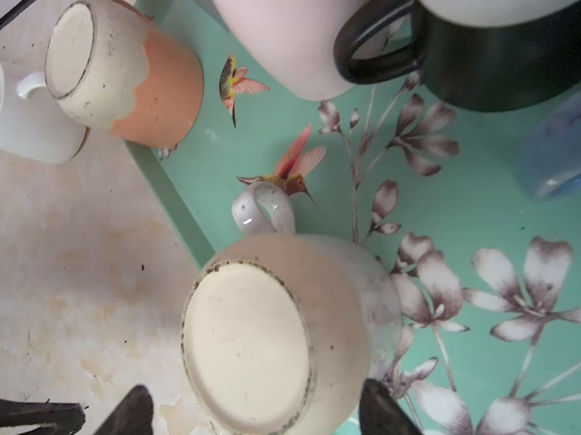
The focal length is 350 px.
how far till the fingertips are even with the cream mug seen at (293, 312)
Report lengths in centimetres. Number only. 3.8
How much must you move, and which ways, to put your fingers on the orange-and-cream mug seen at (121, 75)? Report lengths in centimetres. 8.8 to the left, 5.3 up and 19.0 forward
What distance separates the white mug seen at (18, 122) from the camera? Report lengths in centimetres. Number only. 34.7
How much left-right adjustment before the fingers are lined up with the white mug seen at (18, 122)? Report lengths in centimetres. 23.1 to the left
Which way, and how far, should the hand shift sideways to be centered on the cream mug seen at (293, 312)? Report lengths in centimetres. 1.6 to the right
